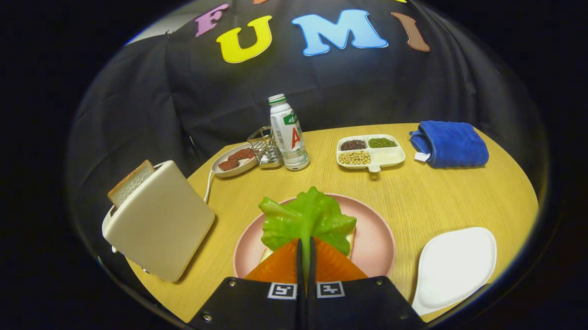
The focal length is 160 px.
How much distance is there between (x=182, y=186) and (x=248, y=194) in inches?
6.55

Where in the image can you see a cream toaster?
(160,220)

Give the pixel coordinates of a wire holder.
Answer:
(264,147)

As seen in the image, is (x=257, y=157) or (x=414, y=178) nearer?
(x=414, y=178)

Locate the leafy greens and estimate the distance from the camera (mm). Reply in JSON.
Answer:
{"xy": [305, 218], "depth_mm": 155}

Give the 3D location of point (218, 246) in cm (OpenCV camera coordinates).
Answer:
(-14.3, 16.8, 24.3)

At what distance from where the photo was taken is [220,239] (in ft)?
0.85

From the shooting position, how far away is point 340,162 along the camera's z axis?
363 mm

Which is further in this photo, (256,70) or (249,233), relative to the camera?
(256,70)

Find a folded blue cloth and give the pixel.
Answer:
(449,143)

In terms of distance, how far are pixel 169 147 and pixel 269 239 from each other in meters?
1.01

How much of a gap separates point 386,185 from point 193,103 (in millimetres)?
1037

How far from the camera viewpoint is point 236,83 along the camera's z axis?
2.216ft

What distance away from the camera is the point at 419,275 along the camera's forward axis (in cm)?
9.8

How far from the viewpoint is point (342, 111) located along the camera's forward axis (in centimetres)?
64.5

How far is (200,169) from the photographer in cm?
62.1

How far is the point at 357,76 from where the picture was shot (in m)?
0.54

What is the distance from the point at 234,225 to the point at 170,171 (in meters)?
0.17

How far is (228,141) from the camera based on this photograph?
870mm

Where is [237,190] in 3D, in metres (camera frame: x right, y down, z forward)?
(-0.147, 0.074, 0.400)

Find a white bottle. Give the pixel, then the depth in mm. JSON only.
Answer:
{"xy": [288, 134], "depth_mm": 356}

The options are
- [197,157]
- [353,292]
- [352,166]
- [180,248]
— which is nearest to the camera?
[353,292]

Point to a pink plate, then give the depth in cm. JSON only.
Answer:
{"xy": [375, 239], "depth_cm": 17.0}
